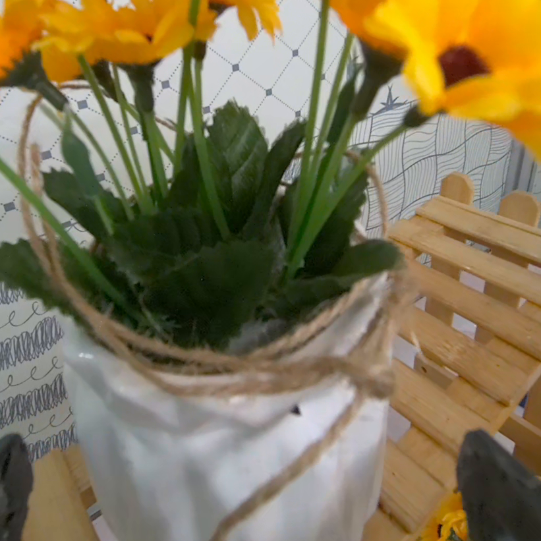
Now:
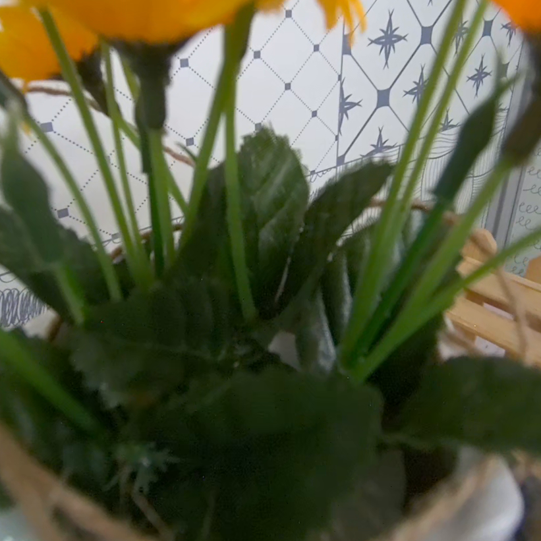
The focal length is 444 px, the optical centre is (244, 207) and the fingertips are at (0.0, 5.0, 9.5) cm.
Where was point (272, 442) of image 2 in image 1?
[227, 296]
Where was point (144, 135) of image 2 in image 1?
[141, 115]
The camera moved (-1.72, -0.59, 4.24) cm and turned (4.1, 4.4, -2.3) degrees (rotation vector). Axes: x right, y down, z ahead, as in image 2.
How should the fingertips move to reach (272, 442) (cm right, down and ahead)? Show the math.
Match in image 1: (227, 296)
Lens distortion: small
Corrected for the turn = (227, 296) rotated by (-4.1, -4.4, 2.3) degrees = (188, 329)
Shift in y = 329 - 442 = -113 px
Pixels from centre = 329 - 207 = 122 px
Depth = (focal length × move down - pixels from centre × move ahead) / shift = (444 × (-0.59) - 122 × 4.24) / (-113) = (-261.96 - 517.28) / (-113) = -779.24 / (-113) = 6.9 cm
Right of the camera ≈ 0.4 cm
Down from the camera ≈ 3.4 cm
Offset = (right, down, depth) - fingertips = (0.4, 3.4, 6.9) - (0.0, 5.0, 9.5) = (0.4, -1.6, -2.6) cm
Would the fingertips close on that exact spot? no
